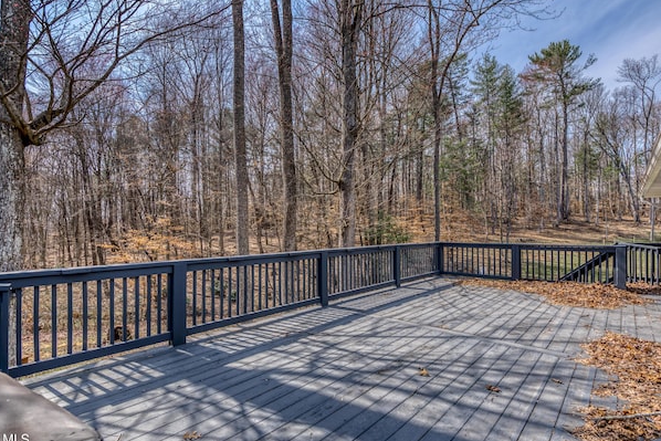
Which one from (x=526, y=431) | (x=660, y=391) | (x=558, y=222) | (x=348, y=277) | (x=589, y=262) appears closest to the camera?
(x=526, y=431)

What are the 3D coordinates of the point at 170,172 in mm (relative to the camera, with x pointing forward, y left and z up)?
(11091, 4930, 1464)

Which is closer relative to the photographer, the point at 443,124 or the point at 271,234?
the point at 443,124

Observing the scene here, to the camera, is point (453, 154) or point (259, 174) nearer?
point (259, 174)

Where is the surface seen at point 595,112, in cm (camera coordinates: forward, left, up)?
(2282, -1644, 673)

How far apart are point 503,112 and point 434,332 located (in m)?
18.4

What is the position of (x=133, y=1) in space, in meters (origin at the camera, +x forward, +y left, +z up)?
(3.85, 2.10, 2.33)

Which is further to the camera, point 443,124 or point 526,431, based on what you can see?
point 443,124

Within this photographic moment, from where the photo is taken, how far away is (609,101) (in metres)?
22.6

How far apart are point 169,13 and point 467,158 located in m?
15.9

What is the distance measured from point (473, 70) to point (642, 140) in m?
12.2

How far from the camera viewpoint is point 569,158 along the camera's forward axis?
27.5 m

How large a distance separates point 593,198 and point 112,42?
35.7 metres

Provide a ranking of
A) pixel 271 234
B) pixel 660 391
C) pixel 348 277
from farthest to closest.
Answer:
pixel 271 234 → pixel 348 277 → pixel 660 391

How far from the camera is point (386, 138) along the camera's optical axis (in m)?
11.6

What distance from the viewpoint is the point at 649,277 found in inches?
302

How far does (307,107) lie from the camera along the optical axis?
9326mm

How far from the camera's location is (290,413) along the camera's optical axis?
7.36ft

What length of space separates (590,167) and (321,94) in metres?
25.2

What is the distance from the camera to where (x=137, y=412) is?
2236mm

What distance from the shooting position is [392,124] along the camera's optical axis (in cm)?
1085

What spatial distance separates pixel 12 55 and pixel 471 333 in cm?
664

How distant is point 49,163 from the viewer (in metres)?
10.5
